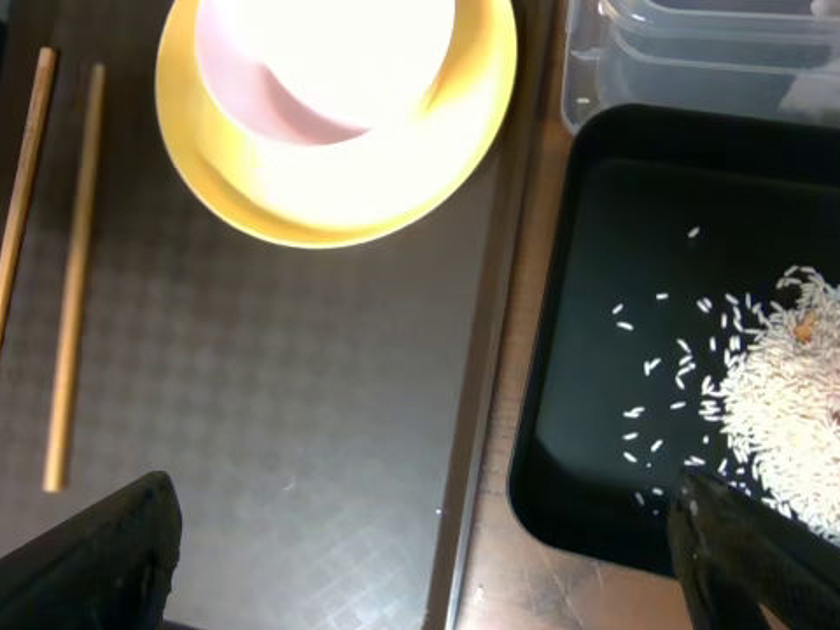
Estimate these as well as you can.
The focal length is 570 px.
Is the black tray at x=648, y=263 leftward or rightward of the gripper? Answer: right
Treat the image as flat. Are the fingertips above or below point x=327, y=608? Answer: above
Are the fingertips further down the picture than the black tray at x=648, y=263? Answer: yes
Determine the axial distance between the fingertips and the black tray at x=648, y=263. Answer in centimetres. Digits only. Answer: 18
